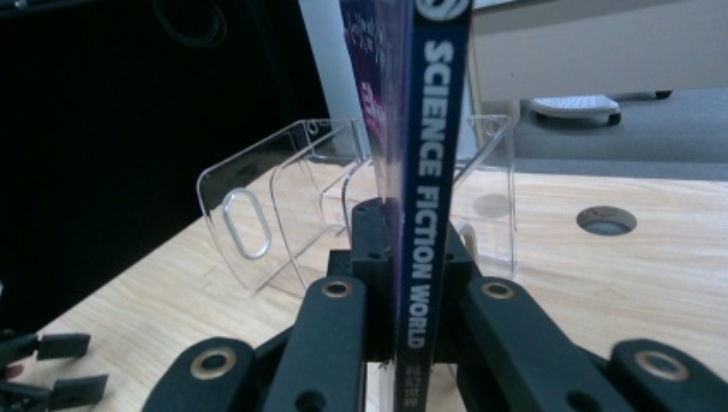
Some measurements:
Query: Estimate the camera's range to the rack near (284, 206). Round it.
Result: 0.4 m.
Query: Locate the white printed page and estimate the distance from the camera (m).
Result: Not in this picture.
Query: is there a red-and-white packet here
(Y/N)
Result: N.
